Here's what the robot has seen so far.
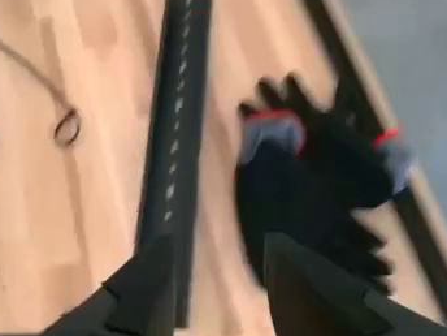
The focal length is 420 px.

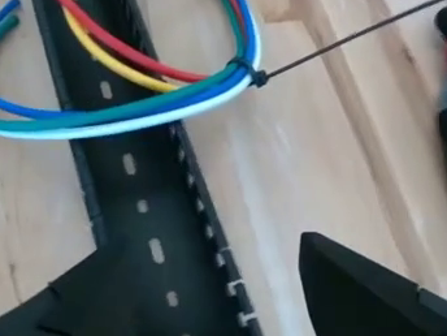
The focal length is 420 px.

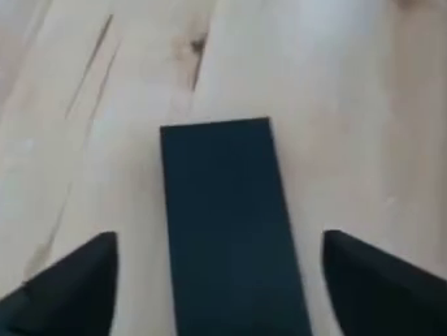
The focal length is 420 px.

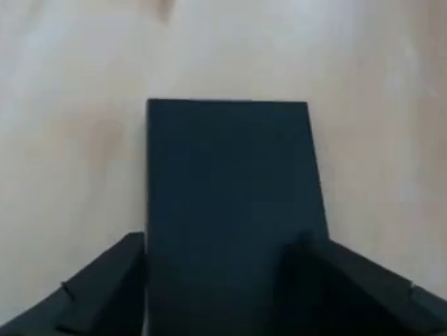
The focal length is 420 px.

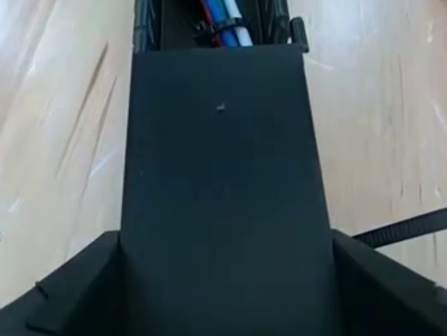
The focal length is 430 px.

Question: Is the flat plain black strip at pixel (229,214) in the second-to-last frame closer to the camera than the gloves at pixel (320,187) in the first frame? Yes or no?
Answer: yes

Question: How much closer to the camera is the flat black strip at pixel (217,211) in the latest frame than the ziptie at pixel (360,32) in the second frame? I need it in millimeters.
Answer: 175

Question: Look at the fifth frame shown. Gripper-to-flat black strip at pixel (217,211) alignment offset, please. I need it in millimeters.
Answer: left 4, up 15

